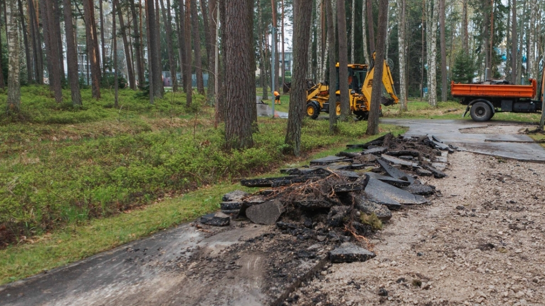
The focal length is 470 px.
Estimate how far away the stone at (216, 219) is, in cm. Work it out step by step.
Endpoints: (199, 219), (230, 218)
True span ≈ 39.5 cm
Span in pixels = √((230 - 199)² + (219 - 218)²) = 31 px
Distance from the camera = focal length × true span / span in pixels = 470 × 39.5 / 31 = 598.9 cm
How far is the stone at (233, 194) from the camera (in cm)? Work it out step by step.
Endpoints: (222, 196), (248, 195)
True span ≈ 36.3 cm
Span in pixels = √((248 - 222)² + (196 - 195)²) = 26 px
Distance from the camera = focal length × true span / span in pixels = 470 × 36.3 / 26 = 656.2 cm
